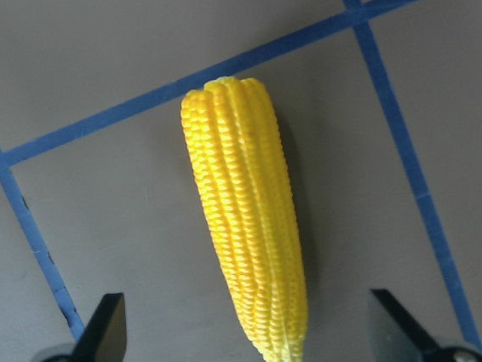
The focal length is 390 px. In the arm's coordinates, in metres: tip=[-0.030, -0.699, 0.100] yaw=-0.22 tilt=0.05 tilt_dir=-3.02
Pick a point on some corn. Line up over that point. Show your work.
Corn: at (229, 123)
Going straight down, the gripper lands at: (239, 250)
Gap right in the picture ≈ -0.005 m
Gap up in the picture ≈ 0.070 m
Picture right, in the arm's axes = (cos(yaw), sin(yaw)) = (cos(-0.22), sin(-0.22)) = (0.976, -0.218)
Picture up, in the arm's axes = (-sin(yaw), cos(yaw)) = (0.218, 0.976)
Move = gap right × picture right + gap up × picture up = -0.005 × (0.976, -0.218) + 0.070 × (0.218, 0.976) = (0.010, 0.069) m
Target = tip + move = (-0.030, -0.699) + (0.010, 0.069) = (-0.020, -0.630) m
Distance to move = √(0.010² + 0.069²) = 0.070 m
Lined up before the move (within 0.02 m)? 0.070 ≥ 0.02, so no
